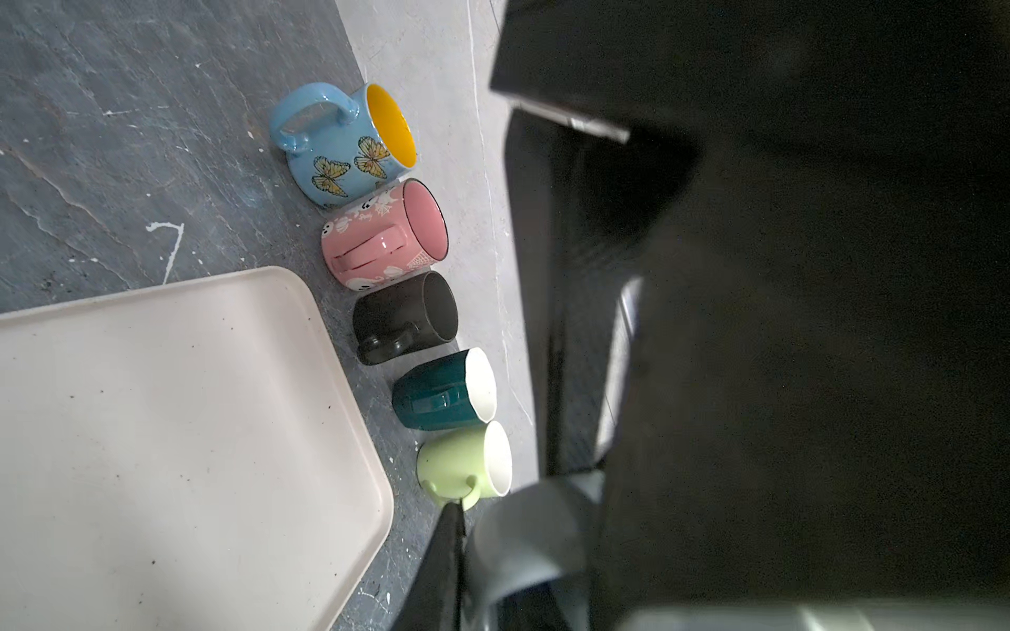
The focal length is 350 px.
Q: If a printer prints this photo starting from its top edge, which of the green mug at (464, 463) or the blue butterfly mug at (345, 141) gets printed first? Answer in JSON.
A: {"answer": "the blue butterfly mug"}
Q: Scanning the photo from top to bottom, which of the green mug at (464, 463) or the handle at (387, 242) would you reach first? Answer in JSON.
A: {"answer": "the handle"}
